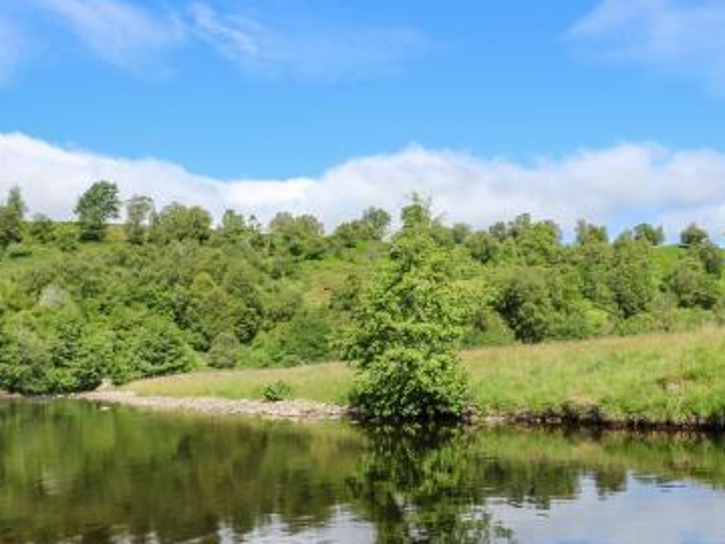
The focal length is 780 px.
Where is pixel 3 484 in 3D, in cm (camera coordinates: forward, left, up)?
(3790, 1769, -1049)

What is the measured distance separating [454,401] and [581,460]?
58.0ft

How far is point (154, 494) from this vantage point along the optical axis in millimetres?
33491

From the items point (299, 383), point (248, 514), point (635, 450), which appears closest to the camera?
point (248, 514)

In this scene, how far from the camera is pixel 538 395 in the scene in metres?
52.9

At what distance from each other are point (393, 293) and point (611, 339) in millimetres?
17171

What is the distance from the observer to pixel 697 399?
144 feet

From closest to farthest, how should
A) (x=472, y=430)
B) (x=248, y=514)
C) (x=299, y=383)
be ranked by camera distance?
(x=248, y=514) → (x=472, y=430) → (x=299, y=383)

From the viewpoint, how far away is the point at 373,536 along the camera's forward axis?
24989mm

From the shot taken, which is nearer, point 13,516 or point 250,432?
point 13,516

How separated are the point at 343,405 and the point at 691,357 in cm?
2918

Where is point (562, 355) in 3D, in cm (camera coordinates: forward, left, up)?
(5843, -1500, -632)

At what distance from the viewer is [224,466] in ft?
134

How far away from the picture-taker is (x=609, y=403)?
48.4 m

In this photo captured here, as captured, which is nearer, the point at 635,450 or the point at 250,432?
the point at 635,450

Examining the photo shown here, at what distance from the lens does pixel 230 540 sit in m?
25.3

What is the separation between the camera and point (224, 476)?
37580mm

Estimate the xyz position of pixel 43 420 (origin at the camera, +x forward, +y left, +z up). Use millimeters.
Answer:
(75631, 31298, -14571)

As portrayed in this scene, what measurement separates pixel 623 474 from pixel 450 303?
22088 millimetres

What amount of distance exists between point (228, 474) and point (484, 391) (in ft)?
78.3

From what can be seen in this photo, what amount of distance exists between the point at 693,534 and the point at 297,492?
53.0ft

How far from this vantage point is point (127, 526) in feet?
90.9
